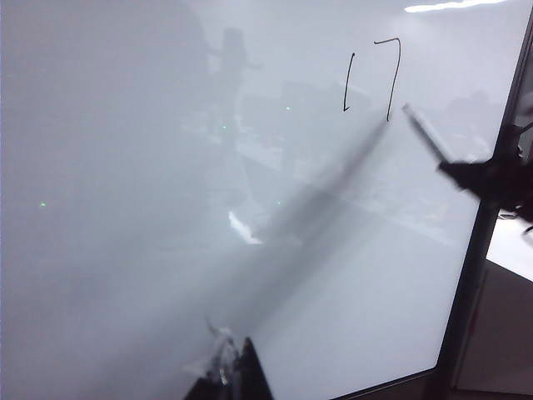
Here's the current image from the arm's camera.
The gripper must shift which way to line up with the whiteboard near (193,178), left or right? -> It's left for the whiteboard near (193,178).
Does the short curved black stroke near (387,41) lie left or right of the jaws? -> Right.
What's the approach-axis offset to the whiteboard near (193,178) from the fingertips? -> Still 29.3 centimeters.
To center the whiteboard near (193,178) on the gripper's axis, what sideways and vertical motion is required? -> Move 7.8 centimeters to the left and 9.2 centimeters down.
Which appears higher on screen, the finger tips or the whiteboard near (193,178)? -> In the picture, the whiteboard near (193,178) appears higher than the finger tips.
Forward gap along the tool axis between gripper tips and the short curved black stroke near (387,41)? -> Approx. 41.9 centimeters.
